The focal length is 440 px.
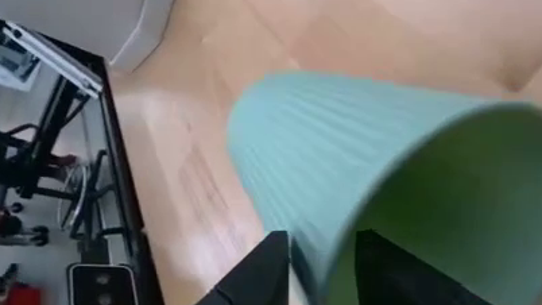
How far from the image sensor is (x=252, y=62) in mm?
282

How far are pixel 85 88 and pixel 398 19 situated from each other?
0.473m

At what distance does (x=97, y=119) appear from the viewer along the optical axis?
531 mm

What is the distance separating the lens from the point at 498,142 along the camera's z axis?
115 millimetres

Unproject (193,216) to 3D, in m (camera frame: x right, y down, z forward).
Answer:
(-0.052, 0.043, 0.294)

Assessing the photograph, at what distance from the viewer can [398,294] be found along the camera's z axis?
7.6 cm

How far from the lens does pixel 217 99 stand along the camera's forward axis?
12.13 inches

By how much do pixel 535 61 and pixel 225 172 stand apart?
18.2 cm

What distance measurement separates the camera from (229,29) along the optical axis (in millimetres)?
320

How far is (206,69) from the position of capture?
0.333 meters

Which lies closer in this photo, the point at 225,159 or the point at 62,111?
the point at 225,159

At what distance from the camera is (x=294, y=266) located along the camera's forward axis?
0.097 metres

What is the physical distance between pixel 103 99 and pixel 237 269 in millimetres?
503

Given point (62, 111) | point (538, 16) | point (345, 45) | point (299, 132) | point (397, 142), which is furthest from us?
point (62, 111)

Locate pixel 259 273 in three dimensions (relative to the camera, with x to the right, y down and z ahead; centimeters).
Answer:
(-0.2, 2.2, 7.8)

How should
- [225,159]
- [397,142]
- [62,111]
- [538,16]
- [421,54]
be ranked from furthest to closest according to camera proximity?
1. [62,111]
2. [225,159]
3. [421,54]
4. [538,16]
5. [397,142]

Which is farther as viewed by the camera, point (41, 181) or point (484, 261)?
point (41, 181)

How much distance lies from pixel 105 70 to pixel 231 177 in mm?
362

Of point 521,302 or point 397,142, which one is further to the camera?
point 521,302

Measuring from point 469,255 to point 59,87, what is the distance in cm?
67.4

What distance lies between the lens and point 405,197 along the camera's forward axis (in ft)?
0.477

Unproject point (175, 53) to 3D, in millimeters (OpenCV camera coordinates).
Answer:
(-83, -87, 390)

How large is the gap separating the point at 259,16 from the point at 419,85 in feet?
0.481
